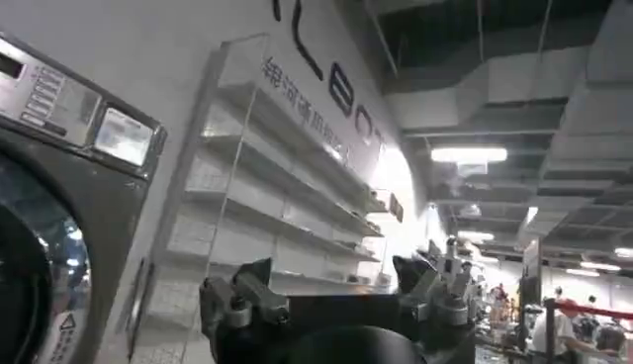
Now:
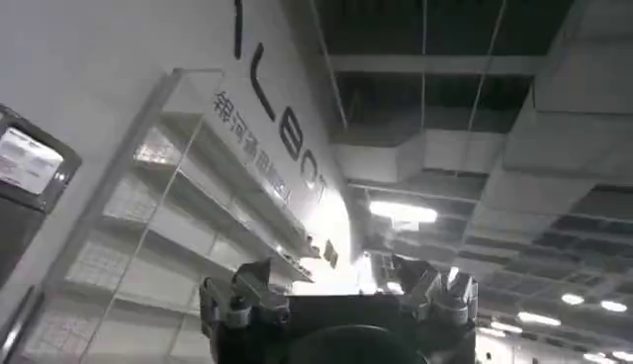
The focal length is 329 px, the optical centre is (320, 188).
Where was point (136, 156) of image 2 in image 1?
[204, 133]
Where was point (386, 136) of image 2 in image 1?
[441, 75]
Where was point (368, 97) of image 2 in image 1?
[416, 37]
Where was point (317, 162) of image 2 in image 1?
[371, 116]
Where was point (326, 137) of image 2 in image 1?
[378, 89]
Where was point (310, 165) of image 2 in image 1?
[364, 120]
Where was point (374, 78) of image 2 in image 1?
[421, 14]
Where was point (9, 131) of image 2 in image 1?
[109, 110]
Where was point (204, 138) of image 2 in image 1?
[260, 107]
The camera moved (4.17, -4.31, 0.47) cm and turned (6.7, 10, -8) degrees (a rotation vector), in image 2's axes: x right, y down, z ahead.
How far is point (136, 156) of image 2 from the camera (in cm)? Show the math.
Match in image 1: (204, 133)
Lens distortion: small
With the camera's turn undone = (204, 133) rotated by (-6.7, -10, 8) degrees = (144, 148)
Shift in x = 144 − 136 = 8 px, too small to triangulate
Depth by eye ≈ 181.5 cm
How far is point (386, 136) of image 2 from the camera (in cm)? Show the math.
Match in image 1: (441, 75)
Lens distortion: small
With the camera's turn undone = (441, 75) rotated by (-6.7, -10, 8) degrees = (387, 133)
Shift in y = 133 − 136 = -3 px, too small to triangulate
Depth by eye ≈ 574.4 cm
